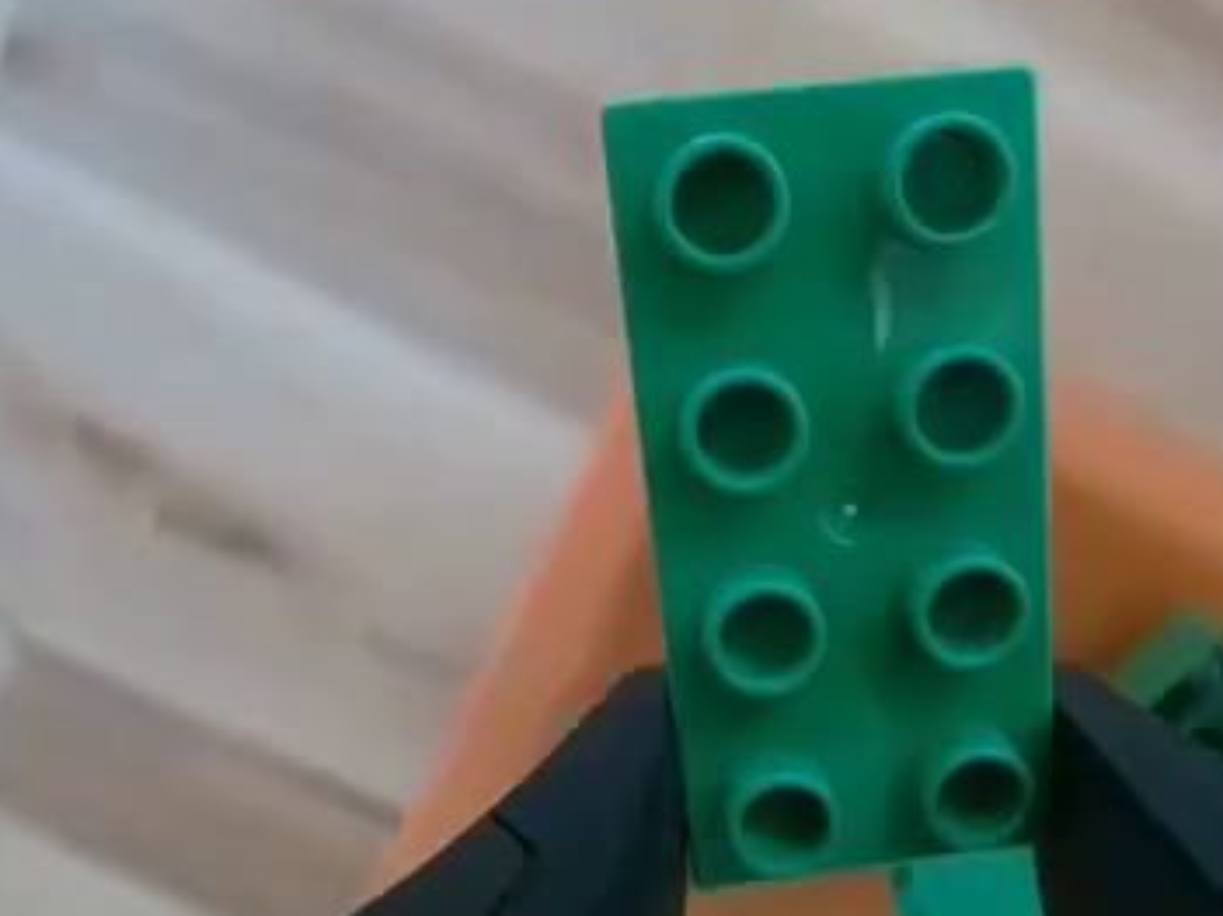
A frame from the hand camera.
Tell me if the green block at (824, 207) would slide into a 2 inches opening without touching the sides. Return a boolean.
True

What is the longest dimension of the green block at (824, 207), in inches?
2.4 inches.

